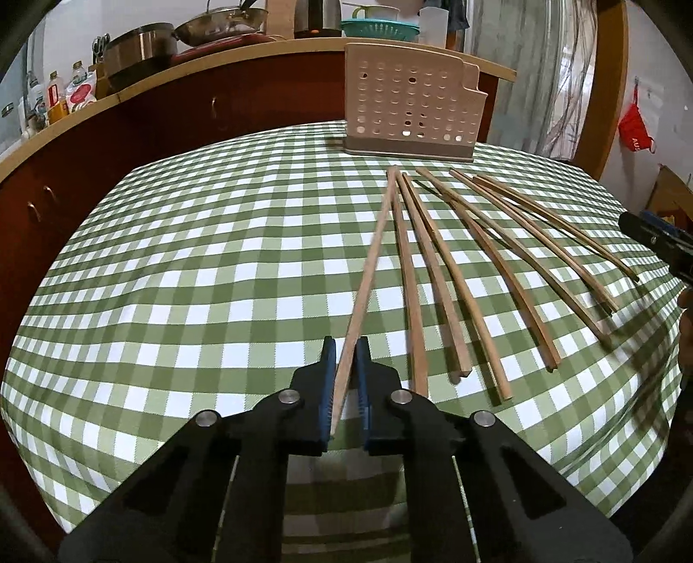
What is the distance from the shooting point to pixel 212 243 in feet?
0.61

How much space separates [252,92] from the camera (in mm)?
515

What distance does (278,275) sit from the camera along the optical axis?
16.4 centimetres

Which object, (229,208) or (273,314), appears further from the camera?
(229,208)

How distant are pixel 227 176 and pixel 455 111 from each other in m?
0.29

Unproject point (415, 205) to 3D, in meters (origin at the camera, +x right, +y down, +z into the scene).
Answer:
(0.060, -0.065, 0.221)

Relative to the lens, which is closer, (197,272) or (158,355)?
(158,355)

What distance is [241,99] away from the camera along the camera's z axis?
524 millimetres

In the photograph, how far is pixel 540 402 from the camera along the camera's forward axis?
10.4 centimetres

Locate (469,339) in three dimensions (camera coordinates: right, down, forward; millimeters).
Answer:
(69, 33, 135)

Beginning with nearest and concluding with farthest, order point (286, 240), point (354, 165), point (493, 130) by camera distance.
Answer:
point (286, 240) < point (354, 165) < point (493, 130)

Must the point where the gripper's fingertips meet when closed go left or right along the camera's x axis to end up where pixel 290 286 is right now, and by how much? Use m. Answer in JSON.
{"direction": "left", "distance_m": 0.033}

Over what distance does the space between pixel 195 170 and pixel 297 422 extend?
0.35 meters

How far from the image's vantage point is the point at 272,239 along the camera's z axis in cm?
18.9

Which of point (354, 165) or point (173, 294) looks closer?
point (173, 294)

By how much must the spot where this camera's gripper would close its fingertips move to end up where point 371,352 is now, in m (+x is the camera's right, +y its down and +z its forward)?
(0.013, 0.002, 0.000)

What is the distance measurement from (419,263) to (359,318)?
6.3 cm

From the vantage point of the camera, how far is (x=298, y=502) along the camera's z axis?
7.8 centimetres

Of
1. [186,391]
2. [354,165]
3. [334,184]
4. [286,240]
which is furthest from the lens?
[354,165]

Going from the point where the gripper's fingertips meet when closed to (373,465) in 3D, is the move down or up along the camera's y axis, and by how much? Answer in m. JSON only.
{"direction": "down", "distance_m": 0.041}

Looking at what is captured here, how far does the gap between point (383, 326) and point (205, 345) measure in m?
0.10

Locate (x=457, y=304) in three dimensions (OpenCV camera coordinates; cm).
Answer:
(6.7, 1.5, 15.1)

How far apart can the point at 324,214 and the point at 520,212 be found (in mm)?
199

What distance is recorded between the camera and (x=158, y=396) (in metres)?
0.10

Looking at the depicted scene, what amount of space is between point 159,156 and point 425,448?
2.896ft

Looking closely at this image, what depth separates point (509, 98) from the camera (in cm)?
113.6

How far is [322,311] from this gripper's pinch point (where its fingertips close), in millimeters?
27
